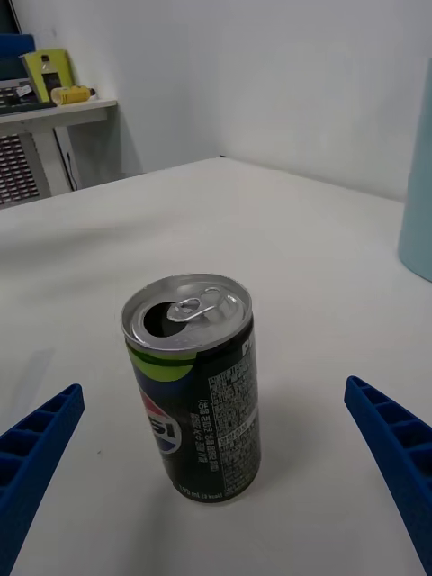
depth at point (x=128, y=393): 243 millimeters
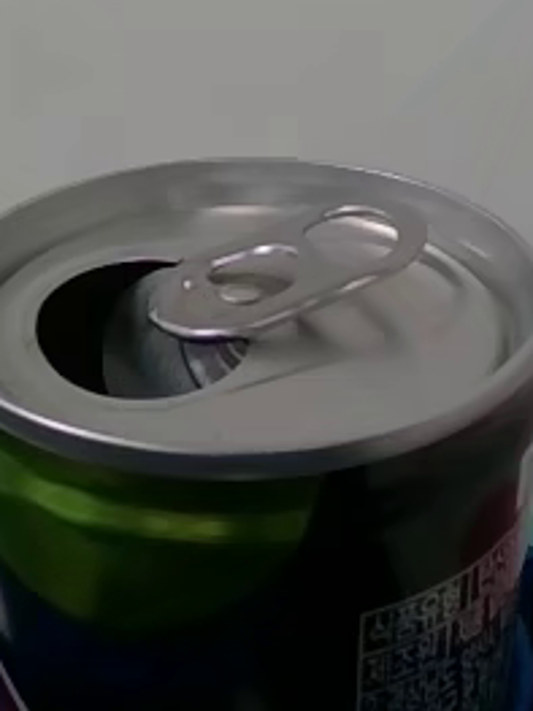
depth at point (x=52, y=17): 580 millimeters
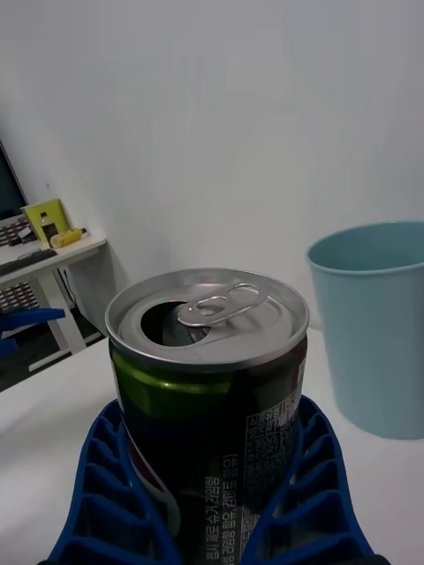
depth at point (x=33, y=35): 1269 millimeters
